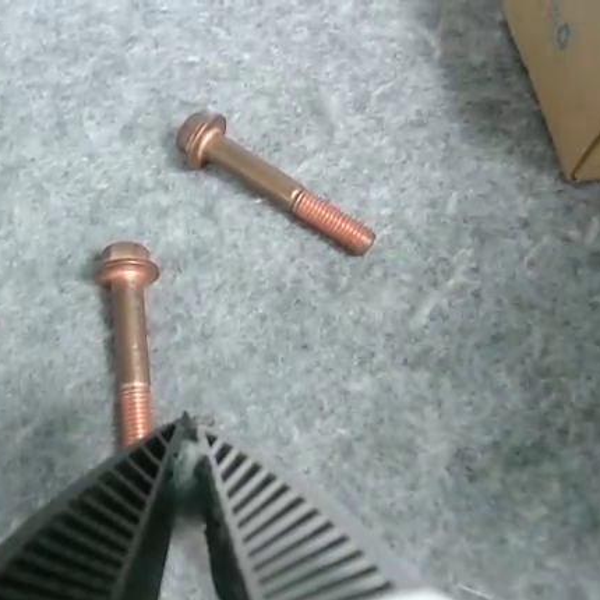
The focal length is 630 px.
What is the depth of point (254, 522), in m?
0.09
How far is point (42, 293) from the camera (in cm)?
21.1
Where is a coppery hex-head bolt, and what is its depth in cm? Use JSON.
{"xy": [203, 140], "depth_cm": 21.5}
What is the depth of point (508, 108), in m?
0.23
